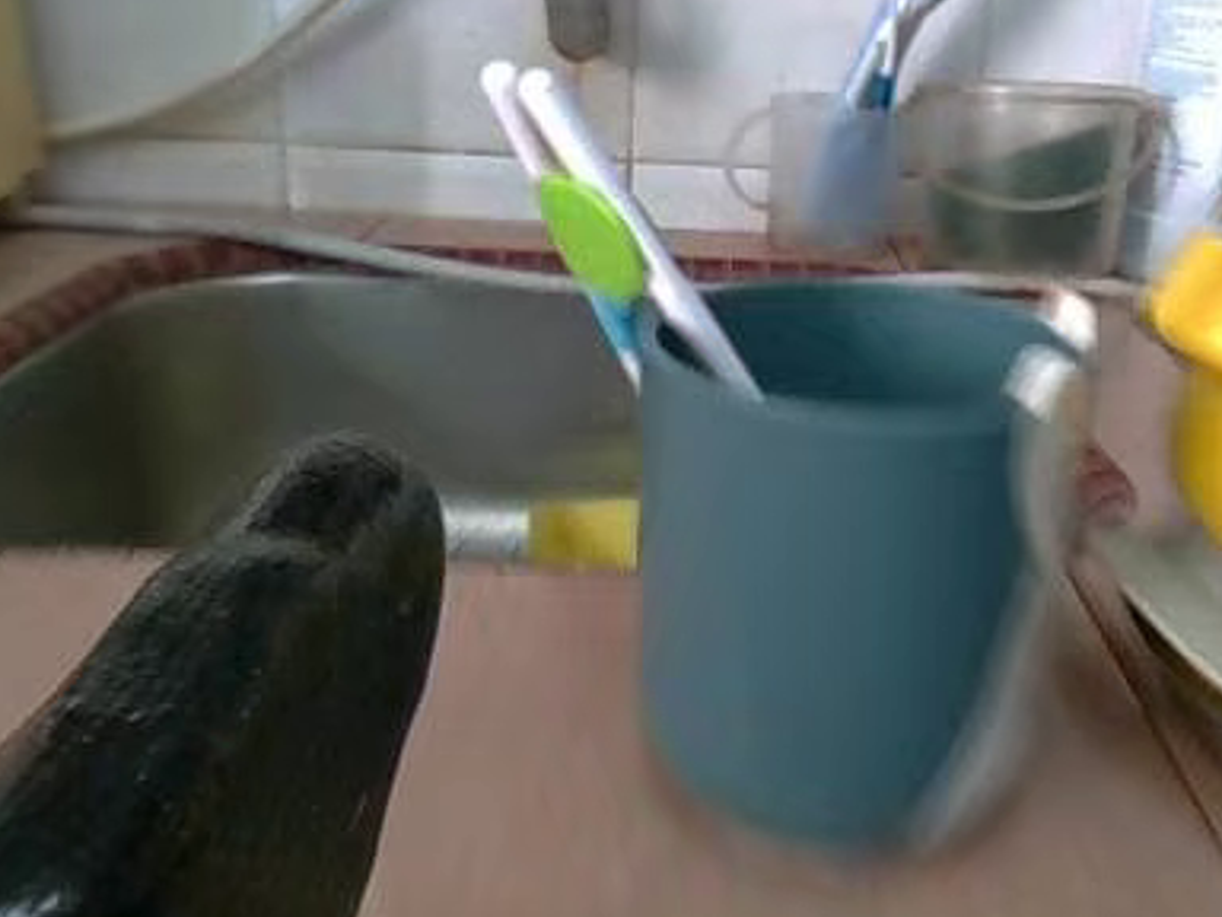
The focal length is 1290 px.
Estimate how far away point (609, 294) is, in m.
0.25
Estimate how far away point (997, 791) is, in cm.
24.3
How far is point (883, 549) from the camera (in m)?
0.21
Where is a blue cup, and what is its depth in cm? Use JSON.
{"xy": [844, 549], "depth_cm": 20.8}
